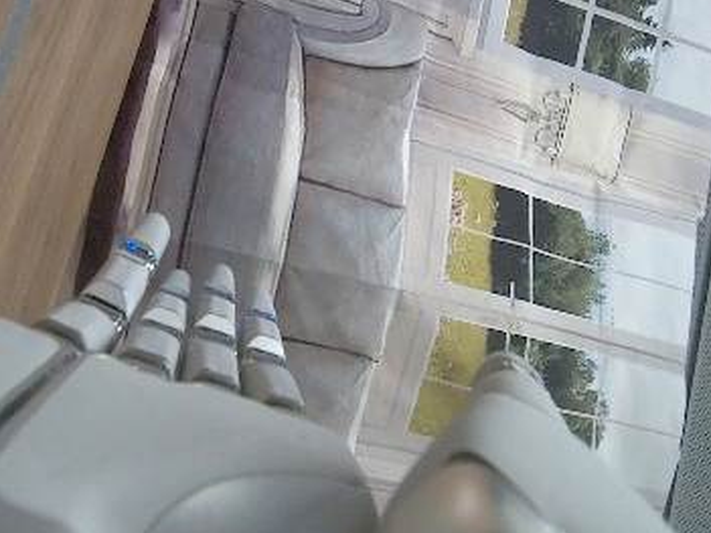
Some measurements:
What's the distance from my viewpoint to the spot at [102, 173], in centimetres? A rough figure will do.
=> 50cm.
Can you tell how far the spot at [13, 41] is from the camera, in centimetres? A rough figure will do.
=> 26cm.
Depth to the spot at [649, 144], please. Measure in centimetres. A rough figure will do.
=> 75cm.
Give me the depth of the spot at [551, 159]. Measure in centimetres. A rough figure will do.
=> 70cm.
Which is at a greater distance from the camera, the spot at [558, 177] or the spot at [290, 23]?
=> The spot at [558, 177].
What depth does the camera see the spot at [436, 136] at, in centimetres? A rough figure will do.
=> 64cm.
